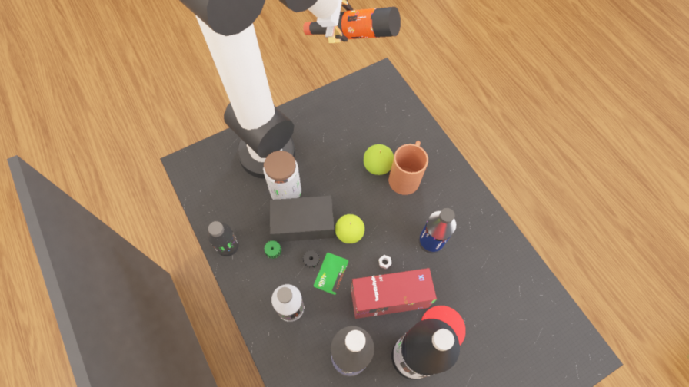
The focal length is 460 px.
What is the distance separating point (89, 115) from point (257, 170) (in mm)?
1412

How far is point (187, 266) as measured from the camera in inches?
71.42

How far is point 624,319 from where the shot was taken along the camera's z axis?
176.7cm

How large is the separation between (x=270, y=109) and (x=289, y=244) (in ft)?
1.045

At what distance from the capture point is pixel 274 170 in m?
0.988

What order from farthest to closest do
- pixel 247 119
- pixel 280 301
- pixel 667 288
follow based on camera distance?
1. pixel 667 288
2. pixel 247 119
3. pixel 280 301

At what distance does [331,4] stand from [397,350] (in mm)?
695

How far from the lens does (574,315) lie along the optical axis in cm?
101.7

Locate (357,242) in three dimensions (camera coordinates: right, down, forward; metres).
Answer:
(0.030, 0.115, 1.077)

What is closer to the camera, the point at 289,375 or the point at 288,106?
the point at 289,375

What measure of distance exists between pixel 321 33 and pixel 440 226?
521 millimetres

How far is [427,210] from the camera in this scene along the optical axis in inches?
43.90

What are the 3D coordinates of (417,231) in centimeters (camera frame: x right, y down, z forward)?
(17.4, 9.1, 109.1)

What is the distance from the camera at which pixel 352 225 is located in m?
1.028

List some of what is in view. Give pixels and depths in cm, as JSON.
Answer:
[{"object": "mug", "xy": [408, 163], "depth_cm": 113.4}, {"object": "box", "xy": [392, 292], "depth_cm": 93.6}, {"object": "jar", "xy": [282, 175], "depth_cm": 98.3}, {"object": "gear", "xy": [272, 249], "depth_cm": 104.1}]

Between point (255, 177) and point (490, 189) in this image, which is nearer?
point (255, 177)

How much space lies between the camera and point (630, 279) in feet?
6.014

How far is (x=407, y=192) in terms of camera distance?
1.118m
